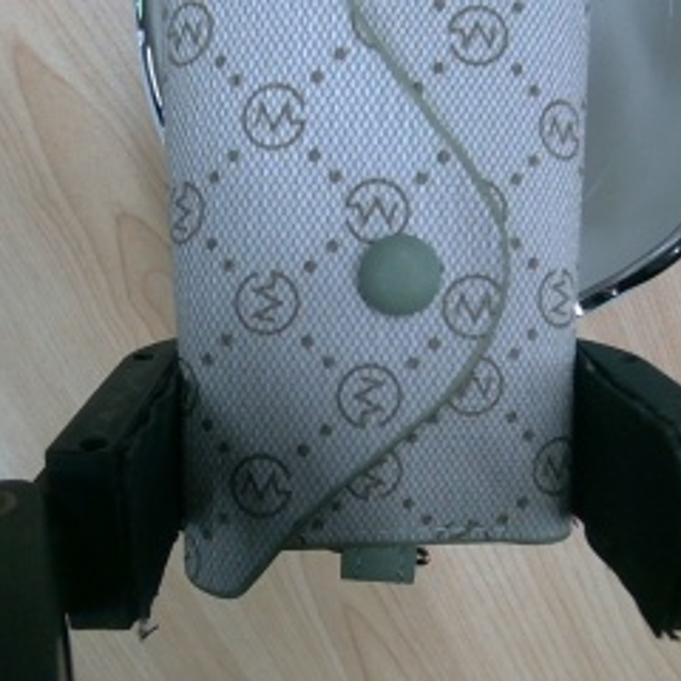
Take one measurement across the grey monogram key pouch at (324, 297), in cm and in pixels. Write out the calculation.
True size ≈ 5.4 cm
Edges: (177, 297), (571, 297)
Size in the image = 571 - 177 = 394 px
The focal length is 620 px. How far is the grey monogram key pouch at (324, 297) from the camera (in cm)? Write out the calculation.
Depth = focal length * true size / size in the image = 620 * 5.4 / 394 = 8.5 cm
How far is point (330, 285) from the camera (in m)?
0.081
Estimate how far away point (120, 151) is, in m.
0.193
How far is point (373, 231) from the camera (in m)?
0.081
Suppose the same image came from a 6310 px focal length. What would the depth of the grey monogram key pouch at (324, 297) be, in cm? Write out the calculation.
Depth = focal length * true size / size in the image = 6310 * 5.4 / 394 = 86.5 cm
